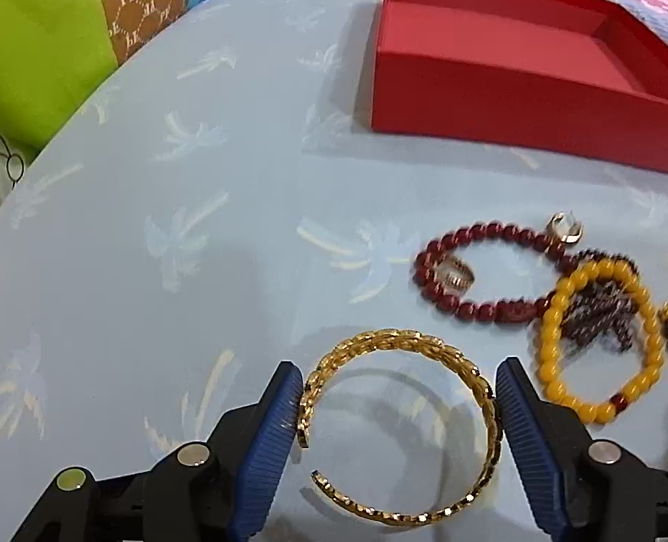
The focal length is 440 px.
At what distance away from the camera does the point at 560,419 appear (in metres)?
0.08

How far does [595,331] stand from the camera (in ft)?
0.50

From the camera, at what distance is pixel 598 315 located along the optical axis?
153 millimetres

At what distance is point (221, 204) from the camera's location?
0.662ft

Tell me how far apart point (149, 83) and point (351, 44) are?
0.510 feet

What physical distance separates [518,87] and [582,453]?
192 mm

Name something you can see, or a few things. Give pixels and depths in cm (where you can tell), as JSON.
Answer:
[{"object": "pale blue table", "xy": [107, 289], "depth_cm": 17.3}, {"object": "beaded bracelets", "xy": [599, 339]}, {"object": "gold cuff bangle", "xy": [402, 424]}]

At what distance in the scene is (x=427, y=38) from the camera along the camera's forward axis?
0.32 metres

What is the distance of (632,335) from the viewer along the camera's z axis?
155mm

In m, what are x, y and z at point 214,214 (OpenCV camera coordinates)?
(-0.056, -0.025, 0.198)

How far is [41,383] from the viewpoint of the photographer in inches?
5.71

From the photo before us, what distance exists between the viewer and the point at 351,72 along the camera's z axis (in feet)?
0.92

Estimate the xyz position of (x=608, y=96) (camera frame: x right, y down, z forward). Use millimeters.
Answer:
(145, -94, 190)

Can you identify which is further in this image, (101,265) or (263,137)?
(263,137)

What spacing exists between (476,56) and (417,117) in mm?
126

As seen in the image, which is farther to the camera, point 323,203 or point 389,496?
point 323,203

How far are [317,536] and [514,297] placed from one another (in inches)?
4.67

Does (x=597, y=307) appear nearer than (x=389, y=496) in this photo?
No
